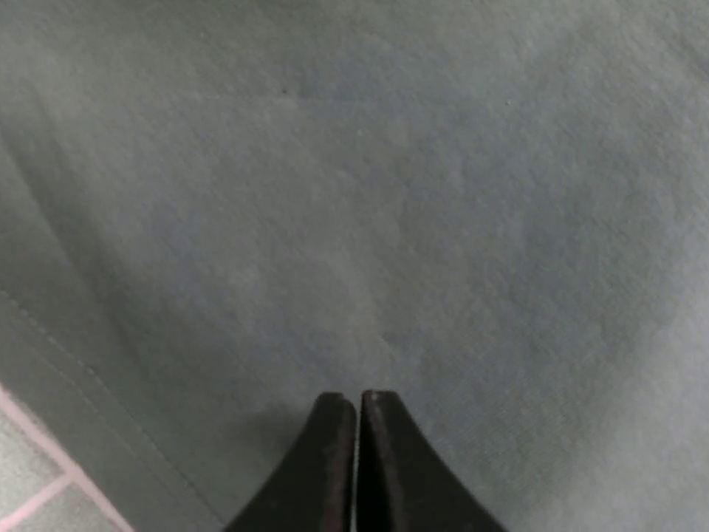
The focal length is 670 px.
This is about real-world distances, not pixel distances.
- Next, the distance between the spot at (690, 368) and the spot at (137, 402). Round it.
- Roughly 13 cm
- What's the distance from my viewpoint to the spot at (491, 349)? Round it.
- Roughly 15 cm
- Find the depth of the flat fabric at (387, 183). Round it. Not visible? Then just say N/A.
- Roughly 14 cm
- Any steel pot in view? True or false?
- False
